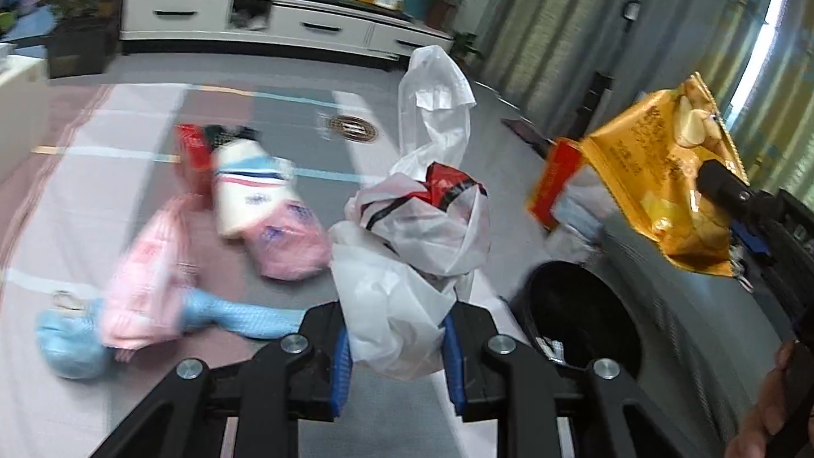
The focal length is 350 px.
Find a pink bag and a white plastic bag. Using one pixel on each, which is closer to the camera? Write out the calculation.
Pink bag: at (143, 297), depth ≈ 17.4 cm
White plastic bag: at (435, 93), depth ≈ 14.2 cm
Depths: 14.2 < 17.4
Closer to the camera: white plastic bag
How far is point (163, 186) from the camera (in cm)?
32.9
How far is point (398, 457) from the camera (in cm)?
20.8
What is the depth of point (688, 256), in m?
0.135
